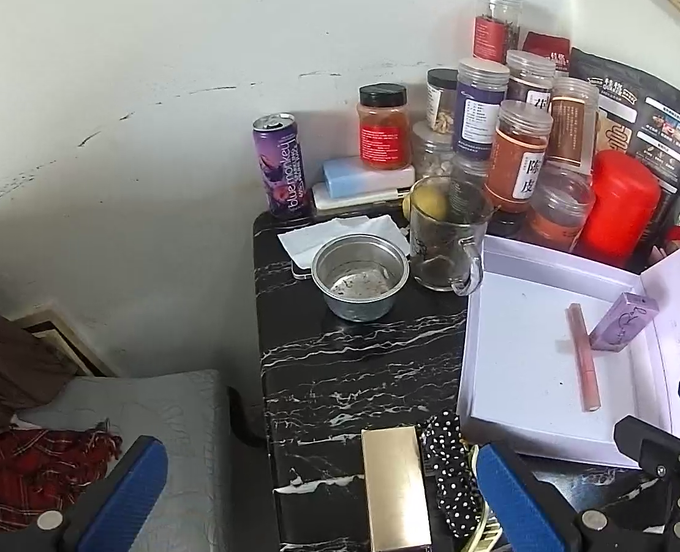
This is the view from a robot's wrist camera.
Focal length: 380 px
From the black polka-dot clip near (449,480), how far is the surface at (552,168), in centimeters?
around 34.6 cm

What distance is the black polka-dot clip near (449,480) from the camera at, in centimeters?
around 23.1 cm

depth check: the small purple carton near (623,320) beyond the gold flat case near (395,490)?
yep

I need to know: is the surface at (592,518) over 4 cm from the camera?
yep

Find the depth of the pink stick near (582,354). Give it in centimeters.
around 34.1 cm

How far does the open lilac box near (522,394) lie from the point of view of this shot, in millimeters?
around 327 mm

